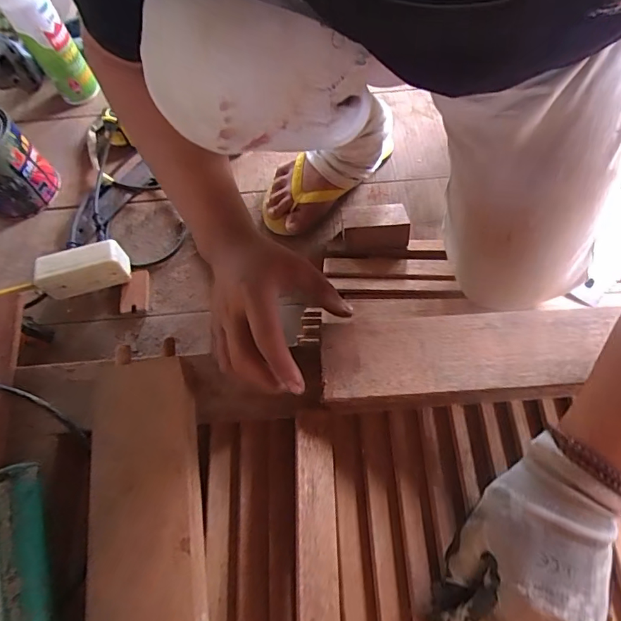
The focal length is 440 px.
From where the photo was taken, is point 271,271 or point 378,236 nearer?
point 271,271

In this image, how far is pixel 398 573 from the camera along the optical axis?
13.35 inches

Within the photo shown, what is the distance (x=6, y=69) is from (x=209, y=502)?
814mm

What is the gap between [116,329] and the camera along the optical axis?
0.607 meters

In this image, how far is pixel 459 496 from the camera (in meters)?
0.353

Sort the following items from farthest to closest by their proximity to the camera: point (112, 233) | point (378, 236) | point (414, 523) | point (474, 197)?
point (112, 233) > point (378, 236) > point (474, 197) > point (414, 523)

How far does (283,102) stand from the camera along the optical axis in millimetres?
294

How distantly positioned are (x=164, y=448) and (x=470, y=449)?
0.242 meters

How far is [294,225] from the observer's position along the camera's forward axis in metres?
0.621

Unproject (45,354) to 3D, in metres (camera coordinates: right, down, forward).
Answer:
(-0.350, 0.057, 0.594)

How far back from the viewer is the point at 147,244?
0.652 m

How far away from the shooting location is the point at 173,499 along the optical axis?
32.6cm

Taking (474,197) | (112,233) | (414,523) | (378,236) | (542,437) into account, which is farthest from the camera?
(112,233)

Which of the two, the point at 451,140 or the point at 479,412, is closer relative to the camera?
the point at 479,412

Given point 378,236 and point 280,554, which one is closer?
point 280,554

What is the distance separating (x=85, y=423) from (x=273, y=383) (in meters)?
0.165

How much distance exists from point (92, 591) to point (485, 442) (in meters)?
0.306

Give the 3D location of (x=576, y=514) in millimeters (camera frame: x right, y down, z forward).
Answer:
(160, 122, 267)

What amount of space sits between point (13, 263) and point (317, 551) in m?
0.600

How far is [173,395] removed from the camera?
352 mm

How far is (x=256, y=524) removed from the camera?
1.165 feet

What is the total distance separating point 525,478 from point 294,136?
11.55 inches

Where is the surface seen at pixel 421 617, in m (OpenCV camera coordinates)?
(0.080, 0.220, 0.325)
